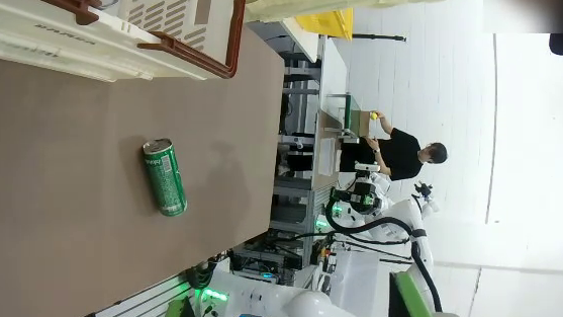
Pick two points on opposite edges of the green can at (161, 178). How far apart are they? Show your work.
Physical size ≈ 5.0 cm
Edges: (150, 181), (179, 174)
Size in the image = √((179 − 150)² + (181 − 174)²) = 30 px
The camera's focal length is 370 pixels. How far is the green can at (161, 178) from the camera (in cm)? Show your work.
Depth = focal length × physical size ÷ size in the image = 370 × 5.0 ÷ 30 = 61.7 cm
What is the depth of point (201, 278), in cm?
106.5
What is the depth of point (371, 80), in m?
4.50
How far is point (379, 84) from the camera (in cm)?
448.1
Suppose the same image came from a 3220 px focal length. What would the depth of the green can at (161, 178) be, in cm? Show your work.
Depth = focal length × physical size ÷ size in the image = 3220 × 5.0 ÷ 30 = 536.7 cm
